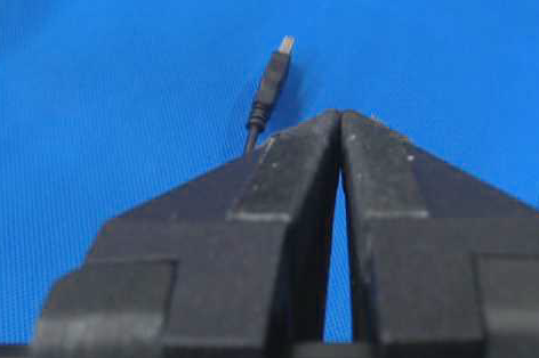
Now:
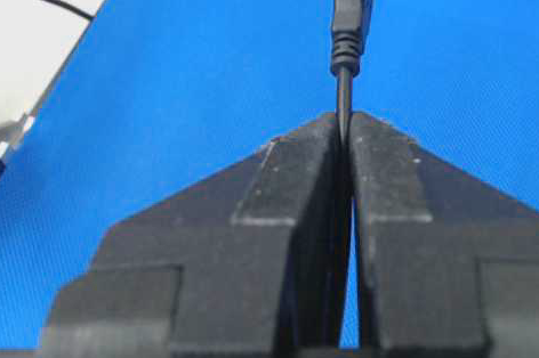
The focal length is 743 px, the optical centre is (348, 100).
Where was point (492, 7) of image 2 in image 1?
[402, 9]
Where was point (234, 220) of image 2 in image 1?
on the gripper
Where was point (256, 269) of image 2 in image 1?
on the gripper
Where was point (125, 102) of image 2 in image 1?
[55, 0]
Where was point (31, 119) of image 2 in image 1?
out of view
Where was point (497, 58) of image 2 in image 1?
[396, 48]
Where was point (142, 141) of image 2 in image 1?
[62, 35]
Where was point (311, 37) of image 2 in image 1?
out of view
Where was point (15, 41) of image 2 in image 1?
out of view
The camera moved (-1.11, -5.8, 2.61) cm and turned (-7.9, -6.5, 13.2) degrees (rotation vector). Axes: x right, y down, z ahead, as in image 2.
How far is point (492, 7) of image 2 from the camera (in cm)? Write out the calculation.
Match in image 1: (402, 9)
Lens distortion: small
Without the rotation = (402, 9) rotated by (7.9, 6.5, -13.2) degrees = (455, -119)
Parallax in y = -119 - 7 = -126 px
Pixels from centre = -119 - 100 = -219 px
Depth = (focal length · move down - pixels from centre · move ahead) / parallax = (743 · (-5.8) - (-219) · 2.61) / (-126) = (-4309.4 - (-571.59)) / (-126) = -3737.81 / (-126) = 29.7 cm
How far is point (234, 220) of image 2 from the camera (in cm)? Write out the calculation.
Match in image 1: it moves with the camera, so can't triangulate
Estimated depth ≈ 8.0 cm
